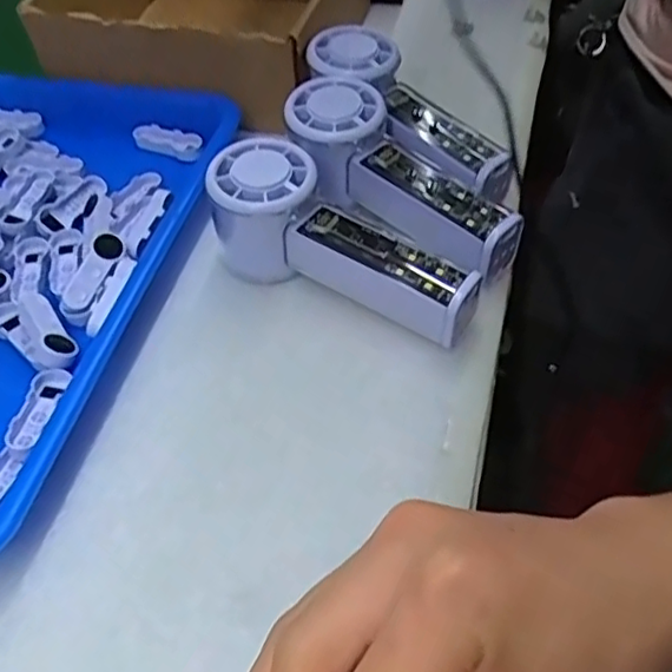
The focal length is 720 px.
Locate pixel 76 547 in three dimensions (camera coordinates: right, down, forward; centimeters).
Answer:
(-11.2, 9.2, 31.1)

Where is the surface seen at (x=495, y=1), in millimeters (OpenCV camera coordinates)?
(131, -274, 589)

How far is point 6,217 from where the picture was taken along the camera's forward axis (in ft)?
1.40

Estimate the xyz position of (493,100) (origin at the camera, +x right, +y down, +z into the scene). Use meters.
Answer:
(0.132, -0.197, 0.603)

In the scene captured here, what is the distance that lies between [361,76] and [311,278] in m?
0.13

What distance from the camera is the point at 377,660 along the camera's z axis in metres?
0.19

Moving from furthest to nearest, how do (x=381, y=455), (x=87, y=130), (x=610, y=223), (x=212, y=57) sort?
(x=610, y=223), (x=87, y=130), (x=212, y=57), (x=381, y=455)

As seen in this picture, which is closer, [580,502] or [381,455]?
[381,455]

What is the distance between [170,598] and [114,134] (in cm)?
33.7

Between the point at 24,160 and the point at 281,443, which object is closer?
the point at 281,443

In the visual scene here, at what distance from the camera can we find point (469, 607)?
18.7 centimetres

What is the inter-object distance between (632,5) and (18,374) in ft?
1.96

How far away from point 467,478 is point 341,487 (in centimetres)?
5.6

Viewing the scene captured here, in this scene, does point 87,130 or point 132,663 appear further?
point 87,130

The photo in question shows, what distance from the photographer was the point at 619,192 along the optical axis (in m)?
0.56

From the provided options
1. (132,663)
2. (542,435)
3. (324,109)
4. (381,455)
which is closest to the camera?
(132,663)

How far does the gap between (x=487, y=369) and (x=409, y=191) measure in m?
0.11

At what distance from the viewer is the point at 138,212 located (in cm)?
43.3

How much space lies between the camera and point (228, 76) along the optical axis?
463 mm

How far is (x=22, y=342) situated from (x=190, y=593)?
167 mm

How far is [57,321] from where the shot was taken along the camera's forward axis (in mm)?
378

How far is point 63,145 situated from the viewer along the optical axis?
0.52m

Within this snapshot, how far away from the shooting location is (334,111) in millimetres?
411
